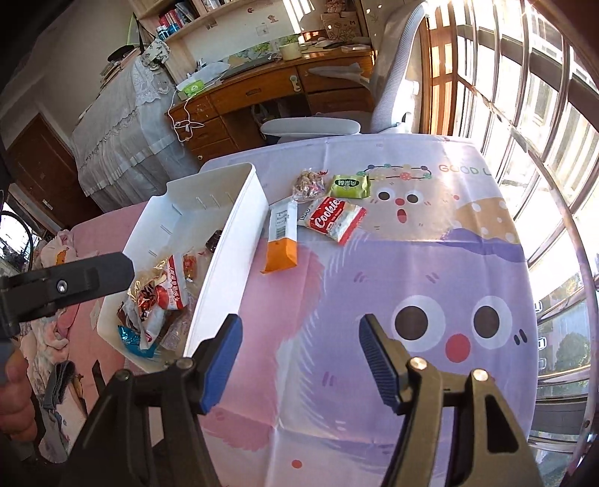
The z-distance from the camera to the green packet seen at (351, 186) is 329mm.
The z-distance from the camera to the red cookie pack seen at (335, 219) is 308mm.
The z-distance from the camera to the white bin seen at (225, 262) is 260mm.
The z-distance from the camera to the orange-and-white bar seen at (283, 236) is 305mm.
